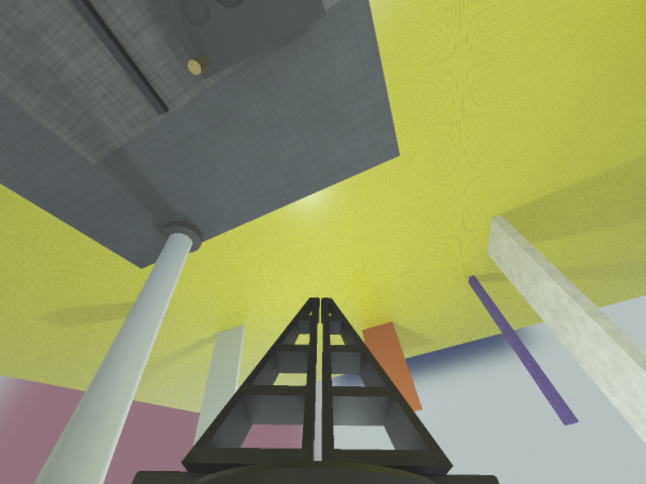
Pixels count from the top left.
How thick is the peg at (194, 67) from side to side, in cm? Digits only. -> 1.4
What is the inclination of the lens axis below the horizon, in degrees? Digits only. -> 45
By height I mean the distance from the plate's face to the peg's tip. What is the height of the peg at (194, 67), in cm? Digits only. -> 4.5
